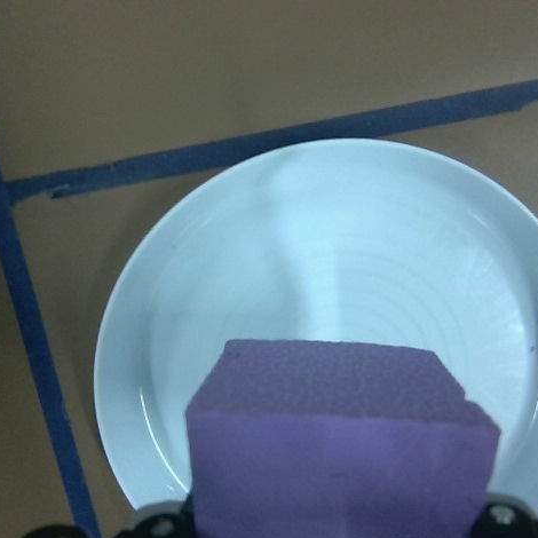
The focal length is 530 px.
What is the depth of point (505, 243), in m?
0.203
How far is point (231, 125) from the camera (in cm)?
19.9
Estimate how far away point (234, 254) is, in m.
0.207
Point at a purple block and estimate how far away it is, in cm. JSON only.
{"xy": [338, 424], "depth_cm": 10.2}
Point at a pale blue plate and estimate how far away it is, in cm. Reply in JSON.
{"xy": [349, 252], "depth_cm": 20.7}
